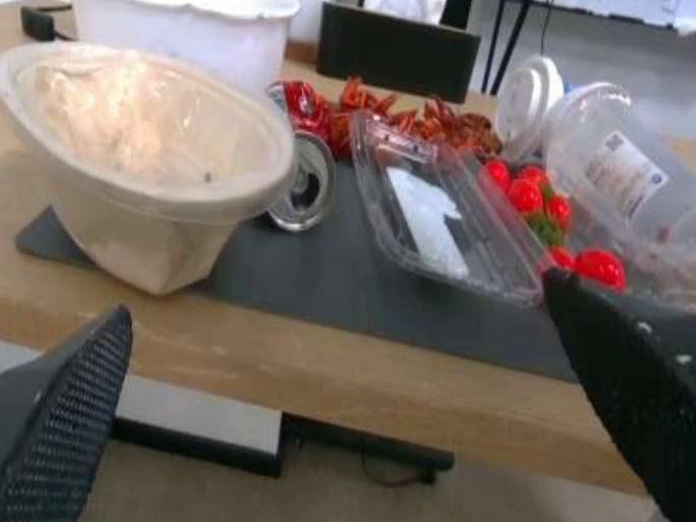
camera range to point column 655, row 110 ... 288.2 cm
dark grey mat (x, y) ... column 375, row 286
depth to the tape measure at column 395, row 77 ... not in this picture
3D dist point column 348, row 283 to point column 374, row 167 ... 11.2 cm
